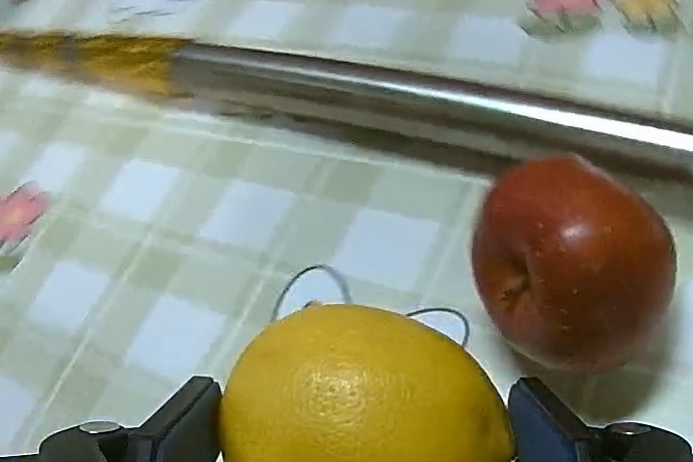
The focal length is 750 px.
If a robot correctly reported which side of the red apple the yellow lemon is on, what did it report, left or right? left
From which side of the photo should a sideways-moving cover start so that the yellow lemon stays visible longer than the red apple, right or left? right
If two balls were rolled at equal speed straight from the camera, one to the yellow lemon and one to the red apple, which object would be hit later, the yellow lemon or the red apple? the red apple
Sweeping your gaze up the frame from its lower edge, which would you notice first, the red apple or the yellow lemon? the yellow lemon
